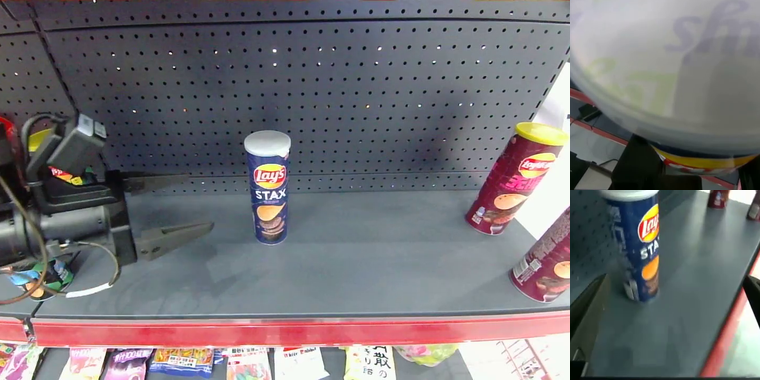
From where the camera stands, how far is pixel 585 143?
1.213 metres

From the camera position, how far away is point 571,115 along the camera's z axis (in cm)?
120.6

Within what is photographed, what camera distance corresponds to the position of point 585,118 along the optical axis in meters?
1.168

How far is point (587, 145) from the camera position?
1.204 metres

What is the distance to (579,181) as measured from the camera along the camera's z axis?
30.7 cm

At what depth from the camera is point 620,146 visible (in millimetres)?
1155

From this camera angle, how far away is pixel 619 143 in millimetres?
1161
